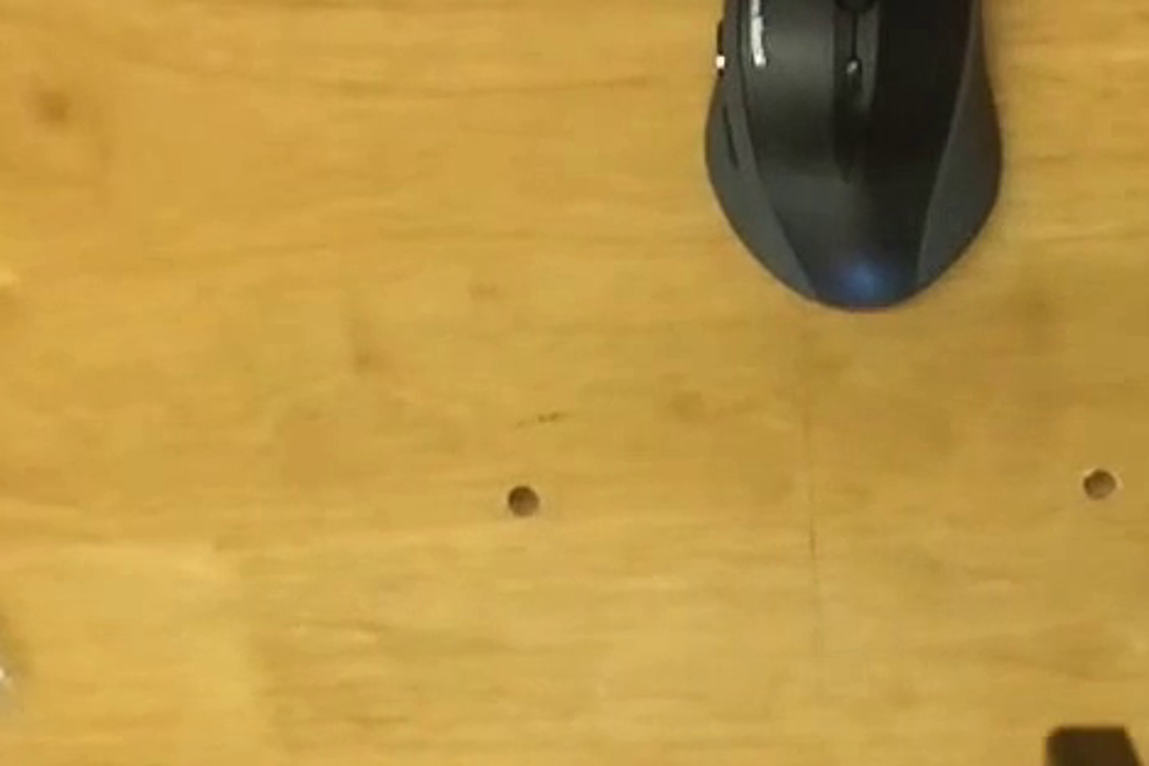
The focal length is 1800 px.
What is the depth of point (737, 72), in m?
0.399
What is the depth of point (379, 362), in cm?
47.3
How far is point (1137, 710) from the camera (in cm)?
52.1
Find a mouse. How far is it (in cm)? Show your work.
Position in the image: (848, 131)
Edges: (715, 88), (990, 88)
Size in the image = 990 - 715 = 275 px
Actual size ≈ 6.1 cm
Distance = focal length × actual size / size in the image = 1800 × 6.1 / 275 = 39.9 cm
